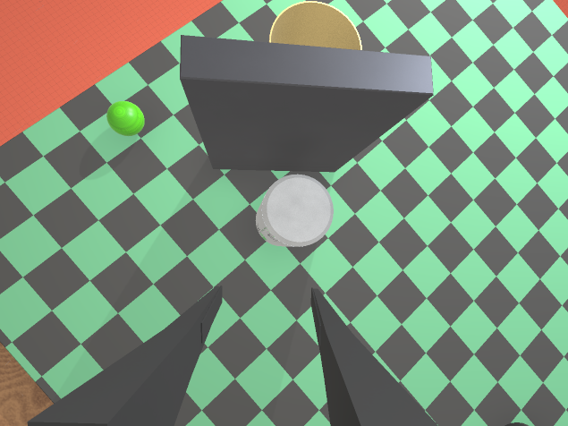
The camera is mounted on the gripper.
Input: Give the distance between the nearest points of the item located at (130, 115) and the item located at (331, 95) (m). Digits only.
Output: 0.084
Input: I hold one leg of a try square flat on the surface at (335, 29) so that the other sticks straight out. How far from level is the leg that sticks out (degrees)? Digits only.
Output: 0
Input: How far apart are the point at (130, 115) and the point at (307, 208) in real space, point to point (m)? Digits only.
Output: 0.233
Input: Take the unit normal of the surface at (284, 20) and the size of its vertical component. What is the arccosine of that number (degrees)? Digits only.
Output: 90
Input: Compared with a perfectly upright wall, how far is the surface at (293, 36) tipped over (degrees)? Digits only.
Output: 1
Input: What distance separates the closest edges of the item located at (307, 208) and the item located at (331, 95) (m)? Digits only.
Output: 0.033
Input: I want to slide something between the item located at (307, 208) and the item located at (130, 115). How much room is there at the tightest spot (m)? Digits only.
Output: 0.169
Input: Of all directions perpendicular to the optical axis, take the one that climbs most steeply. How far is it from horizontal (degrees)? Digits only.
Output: 10
